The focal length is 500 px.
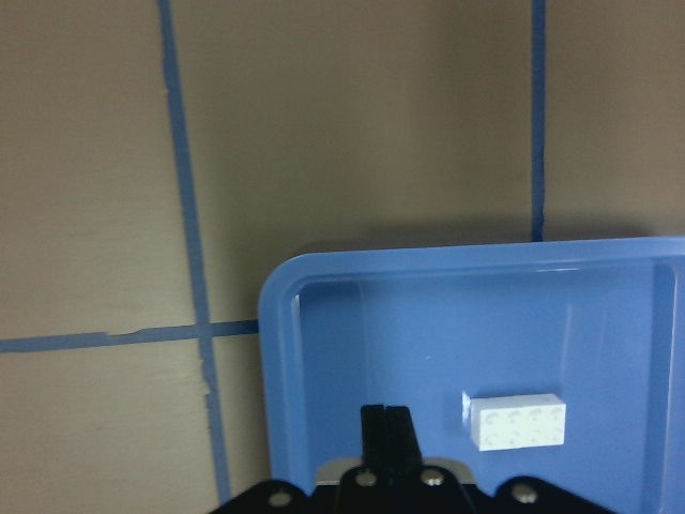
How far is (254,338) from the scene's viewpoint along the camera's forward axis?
0.35 metres

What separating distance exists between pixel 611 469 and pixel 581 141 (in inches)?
10.14

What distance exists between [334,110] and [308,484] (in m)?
0.26

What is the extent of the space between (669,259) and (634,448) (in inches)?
5.98

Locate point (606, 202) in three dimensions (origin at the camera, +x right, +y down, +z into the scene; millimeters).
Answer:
(189, -41, 360)

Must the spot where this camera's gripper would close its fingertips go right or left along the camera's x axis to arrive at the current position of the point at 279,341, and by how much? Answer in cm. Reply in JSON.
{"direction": "left", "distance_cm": 5.4}

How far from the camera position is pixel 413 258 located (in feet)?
1.04

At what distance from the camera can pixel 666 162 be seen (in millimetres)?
360

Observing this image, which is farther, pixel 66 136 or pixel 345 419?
pixel 345 419

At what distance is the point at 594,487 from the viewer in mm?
394

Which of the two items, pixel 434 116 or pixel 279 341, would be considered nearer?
pixel 279 341

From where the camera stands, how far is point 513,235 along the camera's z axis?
0.35m

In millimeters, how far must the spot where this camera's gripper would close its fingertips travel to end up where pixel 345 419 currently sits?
210

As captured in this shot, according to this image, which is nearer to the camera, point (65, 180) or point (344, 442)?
point (65, 180)

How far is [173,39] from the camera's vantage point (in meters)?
0.31

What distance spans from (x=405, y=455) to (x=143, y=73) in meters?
0.29

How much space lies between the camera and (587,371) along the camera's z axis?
14.84 inches

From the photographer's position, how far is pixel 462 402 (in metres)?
0.37

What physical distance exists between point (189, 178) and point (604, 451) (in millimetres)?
373

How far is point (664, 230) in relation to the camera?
36.9 centimetres

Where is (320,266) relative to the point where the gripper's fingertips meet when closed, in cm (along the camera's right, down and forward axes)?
(-2.8, -5.3, 15.1)

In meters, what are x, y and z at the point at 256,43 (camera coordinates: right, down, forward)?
(-0.057, -0.137, 0.316)

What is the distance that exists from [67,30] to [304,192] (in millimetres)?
174

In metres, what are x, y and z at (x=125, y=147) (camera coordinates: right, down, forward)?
(-0.140, -0.071, 0.317)

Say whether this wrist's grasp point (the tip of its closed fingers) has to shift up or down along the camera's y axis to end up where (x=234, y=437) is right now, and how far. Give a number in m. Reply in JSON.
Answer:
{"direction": "down", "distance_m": 0.071}
